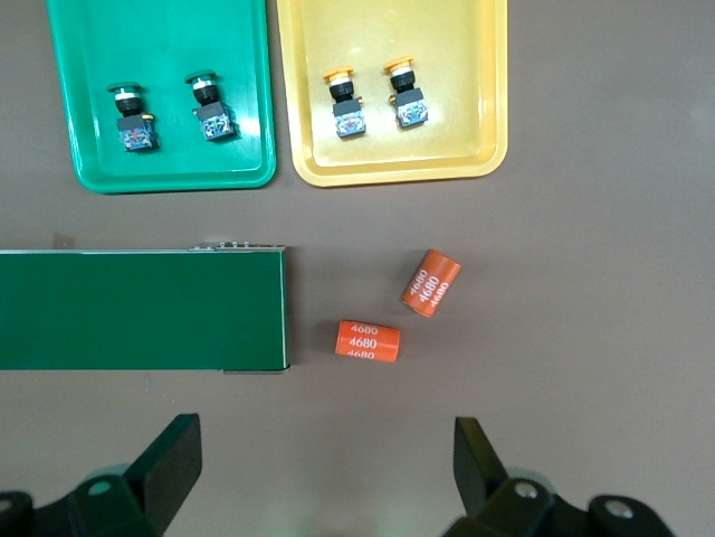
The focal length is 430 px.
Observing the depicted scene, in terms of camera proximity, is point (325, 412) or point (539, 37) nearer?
point (539, 37)

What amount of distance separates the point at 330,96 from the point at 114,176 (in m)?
0.298

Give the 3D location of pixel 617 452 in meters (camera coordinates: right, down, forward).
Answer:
(0.383, 0.272, 0.639)

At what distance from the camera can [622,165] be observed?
1.827 ft

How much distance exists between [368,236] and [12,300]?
44.4 cm

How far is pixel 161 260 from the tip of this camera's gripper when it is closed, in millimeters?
423

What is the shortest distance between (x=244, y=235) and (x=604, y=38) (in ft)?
1.695

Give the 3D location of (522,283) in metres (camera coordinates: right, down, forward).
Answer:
(0.221, 0.018, 0.589)

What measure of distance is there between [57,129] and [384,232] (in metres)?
0.441

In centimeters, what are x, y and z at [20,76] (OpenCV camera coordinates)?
(-42.4, -24.1, 53.5)

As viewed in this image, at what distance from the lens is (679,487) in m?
0.650

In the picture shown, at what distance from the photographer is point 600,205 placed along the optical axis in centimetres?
56.7

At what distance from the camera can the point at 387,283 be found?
1.937 ft

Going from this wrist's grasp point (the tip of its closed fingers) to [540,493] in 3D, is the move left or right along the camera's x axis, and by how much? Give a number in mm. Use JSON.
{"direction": "right", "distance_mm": 54}

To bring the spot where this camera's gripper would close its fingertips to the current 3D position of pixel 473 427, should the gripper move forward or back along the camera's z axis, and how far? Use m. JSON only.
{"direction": "back", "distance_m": 0.026}

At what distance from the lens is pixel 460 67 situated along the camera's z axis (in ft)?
1.751

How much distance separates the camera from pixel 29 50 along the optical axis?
1.737ft

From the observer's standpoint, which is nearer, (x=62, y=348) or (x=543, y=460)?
(x=62, y=348)

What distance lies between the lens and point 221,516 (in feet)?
2.164

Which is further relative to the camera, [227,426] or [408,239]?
[227,426]

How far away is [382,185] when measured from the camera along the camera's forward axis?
56.3 cm

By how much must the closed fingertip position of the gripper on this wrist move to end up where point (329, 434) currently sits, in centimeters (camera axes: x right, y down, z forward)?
(-3.5, 18.1, 46.9)

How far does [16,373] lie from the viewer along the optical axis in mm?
612

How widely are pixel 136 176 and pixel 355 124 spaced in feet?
0.956

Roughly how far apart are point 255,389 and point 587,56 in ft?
2.034
